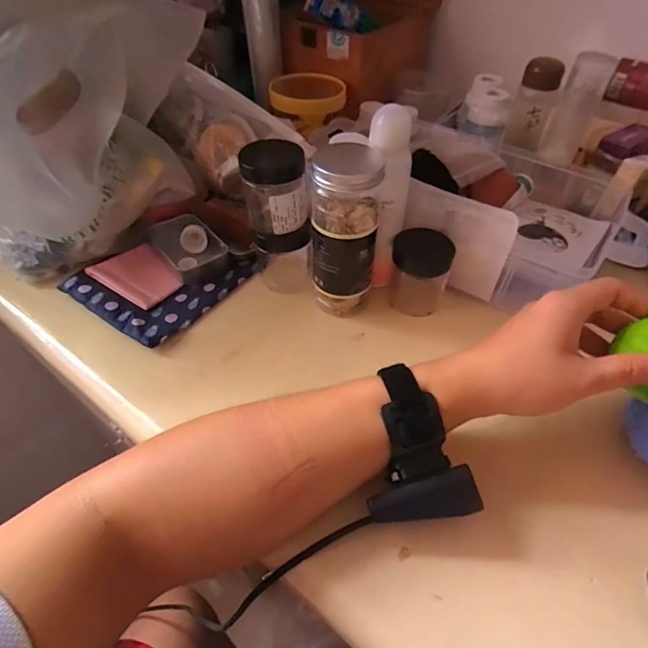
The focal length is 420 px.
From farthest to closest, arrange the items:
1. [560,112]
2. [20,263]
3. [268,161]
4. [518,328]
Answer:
[560,112], [20,263], [268,161], [518,328]

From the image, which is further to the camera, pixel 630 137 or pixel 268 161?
pixel 630 137

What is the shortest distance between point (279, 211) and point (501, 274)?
0.718ft

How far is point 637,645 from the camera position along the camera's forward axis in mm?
241

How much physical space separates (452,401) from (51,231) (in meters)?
0.429

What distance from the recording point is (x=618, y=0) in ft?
1.915

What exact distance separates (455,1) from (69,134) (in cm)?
60.0

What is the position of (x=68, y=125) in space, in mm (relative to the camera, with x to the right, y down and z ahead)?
(-218, -169, 369)

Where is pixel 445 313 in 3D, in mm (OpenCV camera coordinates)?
(126, -10, 434)

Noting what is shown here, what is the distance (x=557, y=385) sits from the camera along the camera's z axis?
25.6 centimetres

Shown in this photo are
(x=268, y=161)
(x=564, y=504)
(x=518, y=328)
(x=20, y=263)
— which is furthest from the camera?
(x=20, y=263)

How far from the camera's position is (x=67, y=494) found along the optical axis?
244mm

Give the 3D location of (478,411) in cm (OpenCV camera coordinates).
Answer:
(10.0, 5.7, 26.9)

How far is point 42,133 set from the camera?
35.4 cm

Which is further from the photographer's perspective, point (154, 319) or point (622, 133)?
point (622, 133)

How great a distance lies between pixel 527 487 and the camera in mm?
313

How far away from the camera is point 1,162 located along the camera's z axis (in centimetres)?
35.6

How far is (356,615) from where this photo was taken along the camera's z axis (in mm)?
257

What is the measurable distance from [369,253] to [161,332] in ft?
0.683

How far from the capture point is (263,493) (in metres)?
0.244

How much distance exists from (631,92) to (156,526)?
2.260 feet

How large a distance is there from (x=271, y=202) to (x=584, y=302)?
260 mm

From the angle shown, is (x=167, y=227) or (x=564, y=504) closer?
(x=564, y=504)
